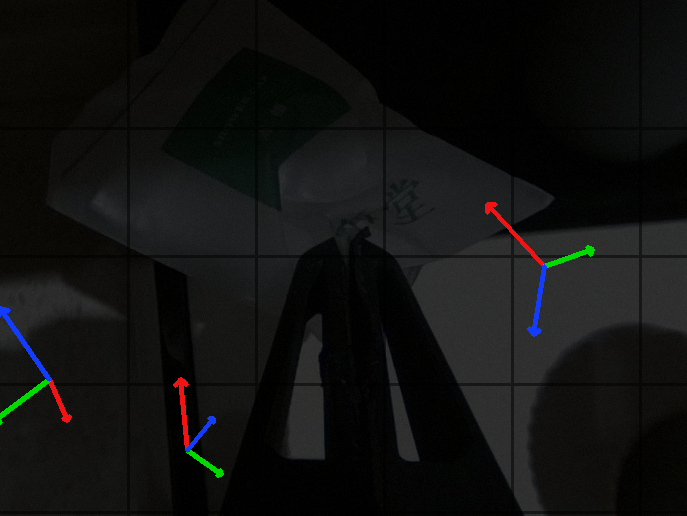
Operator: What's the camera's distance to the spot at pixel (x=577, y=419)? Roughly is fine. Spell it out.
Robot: Twenty-three centimetres.
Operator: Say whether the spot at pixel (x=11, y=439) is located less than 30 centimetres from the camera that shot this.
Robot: Yes.
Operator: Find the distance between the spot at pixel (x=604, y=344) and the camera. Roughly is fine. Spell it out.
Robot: Twenty-four centimetres.
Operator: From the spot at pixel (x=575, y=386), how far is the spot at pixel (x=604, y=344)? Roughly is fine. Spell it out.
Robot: Two centimetres.
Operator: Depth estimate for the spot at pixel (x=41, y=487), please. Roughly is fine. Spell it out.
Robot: Twenty-two centimetres.
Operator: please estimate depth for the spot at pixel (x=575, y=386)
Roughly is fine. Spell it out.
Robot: Twenty-four centimetres.
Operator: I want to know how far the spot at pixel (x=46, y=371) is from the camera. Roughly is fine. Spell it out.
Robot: Twenty-three centimetres.
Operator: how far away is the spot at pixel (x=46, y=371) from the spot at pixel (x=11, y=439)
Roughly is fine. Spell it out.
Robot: Three centimetres.
